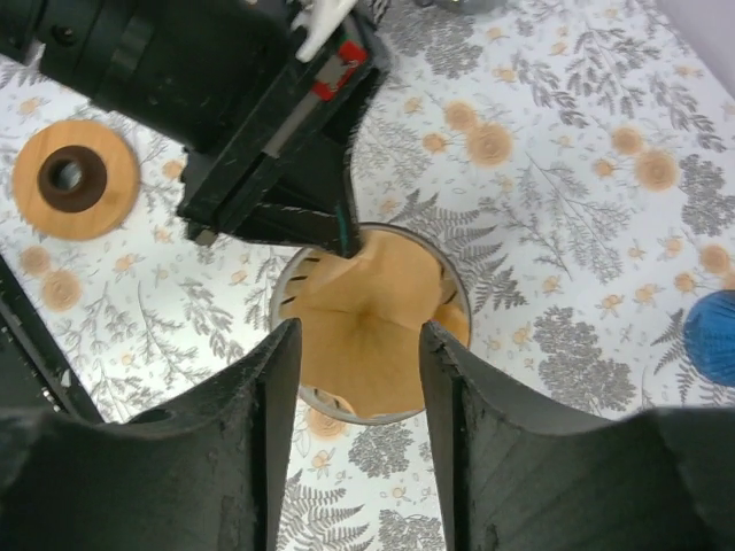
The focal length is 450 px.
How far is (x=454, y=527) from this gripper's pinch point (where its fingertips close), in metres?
0.065

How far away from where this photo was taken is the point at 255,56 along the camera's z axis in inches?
5.84

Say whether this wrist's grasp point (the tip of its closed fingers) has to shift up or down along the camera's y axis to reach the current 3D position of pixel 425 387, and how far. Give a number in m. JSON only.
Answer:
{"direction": "down", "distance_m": 0.019}

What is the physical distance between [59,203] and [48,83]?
135mm

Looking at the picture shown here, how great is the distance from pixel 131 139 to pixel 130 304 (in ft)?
0.554

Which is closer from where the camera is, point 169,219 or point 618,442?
point 618,442

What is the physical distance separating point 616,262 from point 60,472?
1.617 ft

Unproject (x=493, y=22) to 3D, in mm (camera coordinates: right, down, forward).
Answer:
(134, -267, 468)

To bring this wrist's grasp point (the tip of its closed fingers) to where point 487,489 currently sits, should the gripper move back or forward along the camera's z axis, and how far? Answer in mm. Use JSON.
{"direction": "back", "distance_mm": 72}

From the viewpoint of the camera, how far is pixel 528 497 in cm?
6.1

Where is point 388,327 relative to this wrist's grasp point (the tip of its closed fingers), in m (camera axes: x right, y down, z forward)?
(0.015, 0.011, 0.109)

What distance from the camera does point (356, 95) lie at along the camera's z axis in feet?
0.542

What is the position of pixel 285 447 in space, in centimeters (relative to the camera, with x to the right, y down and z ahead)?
(-2.3, 4.9, 12.9)

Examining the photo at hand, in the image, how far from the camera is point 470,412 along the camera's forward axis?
89 millimetres

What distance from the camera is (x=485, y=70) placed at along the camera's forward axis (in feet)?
1.519

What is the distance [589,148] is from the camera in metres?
0.456

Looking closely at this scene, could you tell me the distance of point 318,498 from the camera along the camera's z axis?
1.395 feet

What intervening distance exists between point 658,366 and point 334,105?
1.436 feet

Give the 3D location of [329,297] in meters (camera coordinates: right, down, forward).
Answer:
(-0.021, 0.012, 0.257)

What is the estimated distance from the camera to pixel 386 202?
1.478 feet

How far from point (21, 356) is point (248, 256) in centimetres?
24.1

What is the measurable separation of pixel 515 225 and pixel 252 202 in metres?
0.331

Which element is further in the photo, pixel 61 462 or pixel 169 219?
pixel 169 219

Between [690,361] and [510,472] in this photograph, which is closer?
[510,472]

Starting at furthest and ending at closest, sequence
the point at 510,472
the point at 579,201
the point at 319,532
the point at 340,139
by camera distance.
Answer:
the point at 579,201 → the point at 319,532 → the point at 340,139 → the point at 510,472

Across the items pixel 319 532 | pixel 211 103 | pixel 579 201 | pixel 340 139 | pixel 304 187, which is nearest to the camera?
pixel 211 103

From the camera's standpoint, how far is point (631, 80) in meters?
0.462
